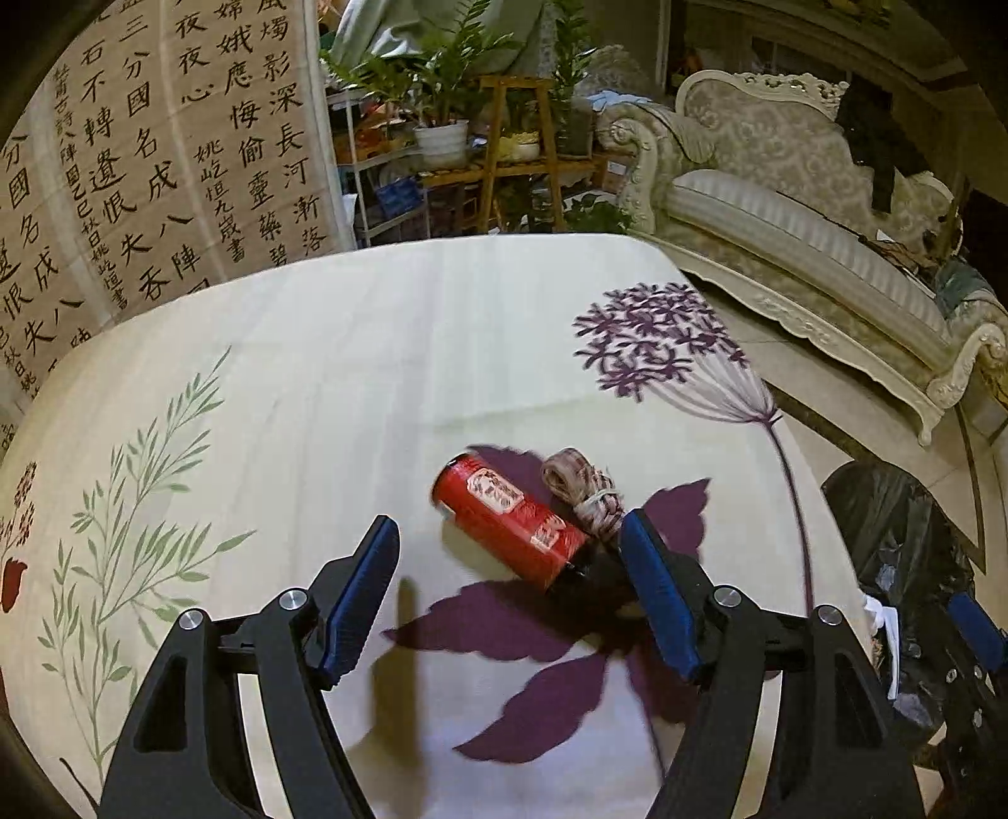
For a 0.009 metres opening, is the red can @ (537, 544) narrow enough? Write 1 for yes and 0 for no. 0
